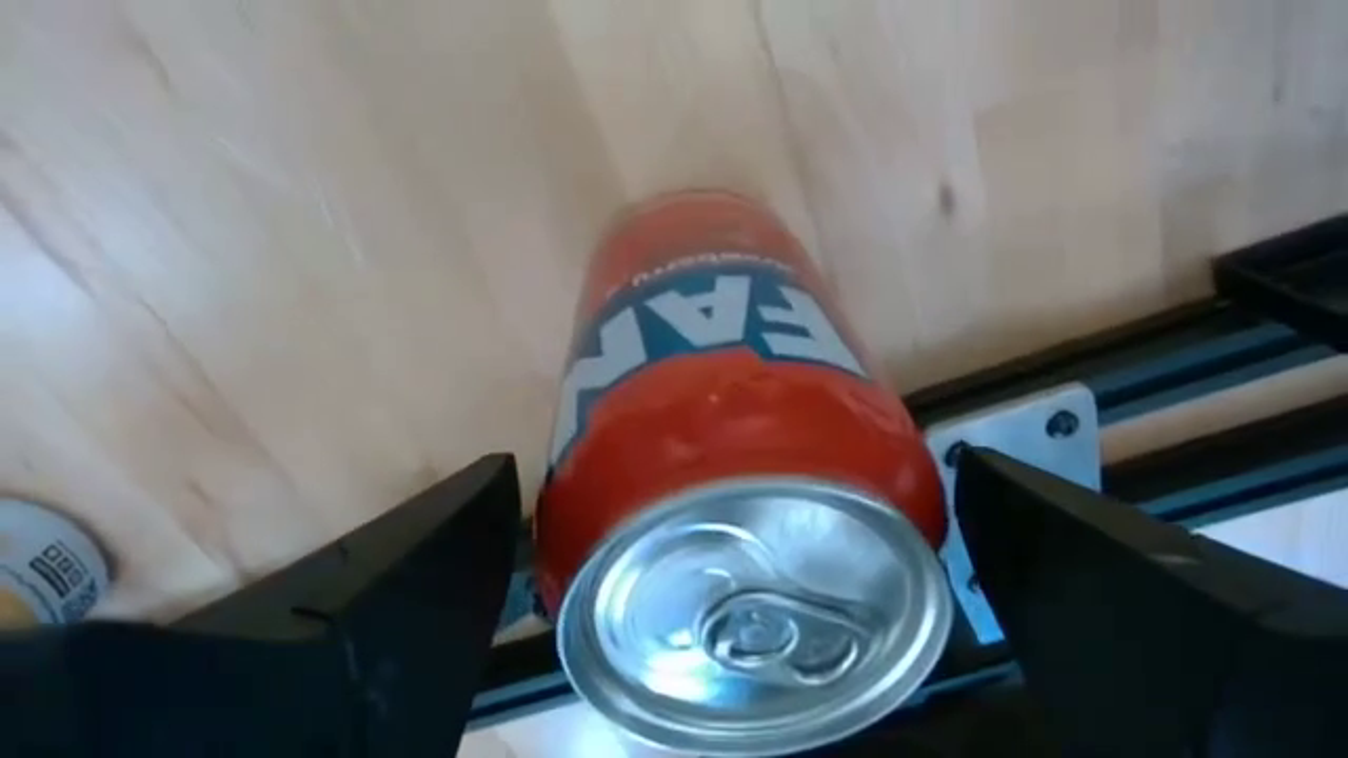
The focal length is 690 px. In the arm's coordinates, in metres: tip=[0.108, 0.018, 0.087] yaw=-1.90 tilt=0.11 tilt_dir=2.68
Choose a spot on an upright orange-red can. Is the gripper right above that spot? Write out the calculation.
Upright orange-red can: at (727, 474)
Spot straight below the gripper: (735, 490)
Error right in the picture ≈ -0.004 m
Error up in the picture ≈ 0.020 m
Picture right, in the arm's axes = (cos(yaw), sin(yaw)) = (cos(-1.90), sin(-1.90)) = (-0.323, -0.946)
Picture up, in the arm's axes = (-sin(yaw), cos(yaw)) = (0.946, -0.323)
Move = error right × picture right + error up × picture up = -0.004 × (-0.323, -0.946) + 0.020 × (0.946, -0.323) = (0.020, -0.003) m
Goal = tip + move = (0.108, 0.018) + (0.020, -0.003) = (0.128, 0.015) m
Length of the move = √(0.020² + (-0.003)²) = 0.02022 m
Lined up (within 0.02 m)? 0.02022 ≥ 0.02, so no
